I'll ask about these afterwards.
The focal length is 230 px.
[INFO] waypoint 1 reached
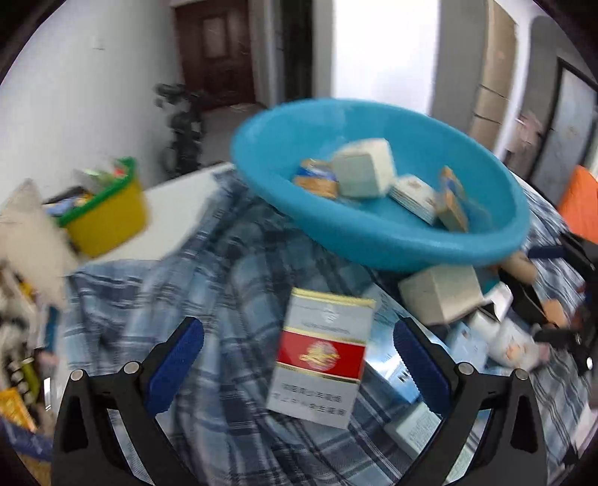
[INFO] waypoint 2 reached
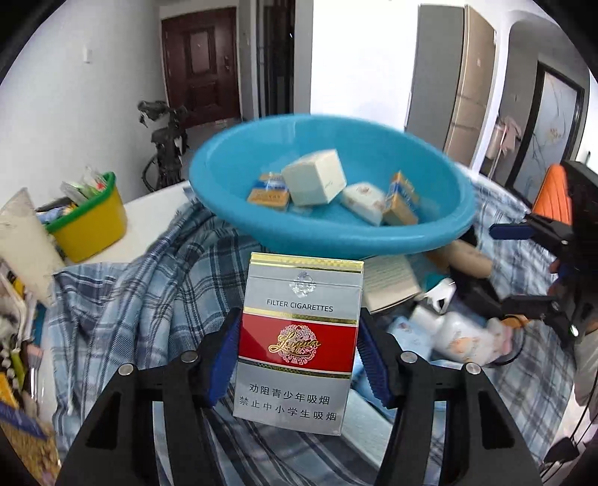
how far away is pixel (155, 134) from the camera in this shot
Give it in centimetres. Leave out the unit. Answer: 101.5
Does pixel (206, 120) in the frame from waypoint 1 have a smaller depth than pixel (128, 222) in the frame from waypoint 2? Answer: No.
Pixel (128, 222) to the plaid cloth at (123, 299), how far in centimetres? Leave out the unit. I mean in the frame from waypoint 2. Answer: 23.4
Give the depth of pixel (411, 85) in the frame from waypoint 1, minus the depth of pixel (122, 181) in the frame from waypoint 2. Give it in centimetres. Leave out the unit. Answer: 26.9
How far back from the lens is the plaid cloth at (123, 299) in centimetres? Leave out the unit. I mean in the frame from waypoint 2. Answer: 15.3
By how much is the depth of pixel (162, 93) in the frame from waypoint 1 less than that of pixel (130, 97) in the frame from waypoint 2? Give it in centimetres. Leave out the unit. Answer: 57.7
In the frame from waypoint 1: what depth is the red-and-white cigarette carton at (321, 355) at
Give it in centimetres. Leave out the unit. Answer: 13.4
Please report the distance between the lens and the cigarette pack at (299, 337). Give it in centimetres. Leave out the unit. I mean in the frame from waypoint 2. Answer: 9.8
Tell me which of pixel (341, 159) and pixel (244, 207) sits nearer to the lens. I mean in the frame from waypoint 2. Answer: pixel (244, 207)
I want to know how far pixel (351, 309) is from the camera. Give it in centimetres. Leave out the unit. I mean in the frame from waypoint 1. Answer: 14.2
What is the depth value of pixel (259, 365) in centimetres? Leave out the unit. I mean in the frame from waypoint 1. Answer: 15.9
